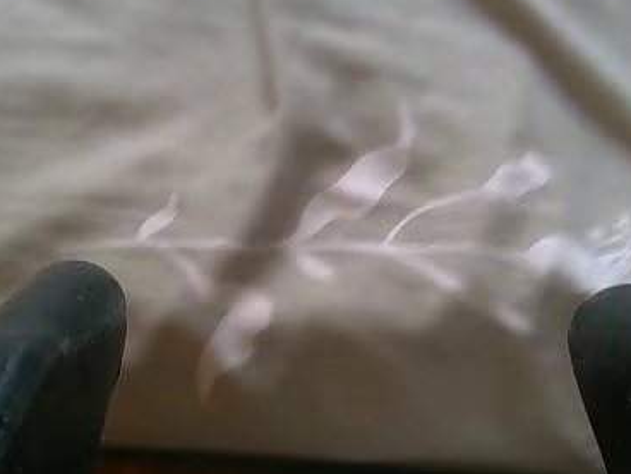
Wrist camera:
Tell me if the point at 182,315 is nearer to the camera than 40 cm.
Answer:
Yes
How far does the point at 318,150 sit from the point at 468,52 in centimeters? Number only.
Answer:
7.3
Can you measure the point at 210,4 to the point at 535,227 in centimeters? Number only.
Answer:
15.5
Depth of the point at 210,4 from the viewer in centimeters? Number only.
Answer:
28.1
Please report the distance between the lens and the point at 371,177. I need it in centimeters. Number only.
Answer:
26.4
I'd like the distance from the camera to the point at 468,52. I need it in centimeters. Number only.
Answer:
27.8
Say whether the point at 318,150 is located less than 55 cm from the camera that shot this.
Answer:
Yes
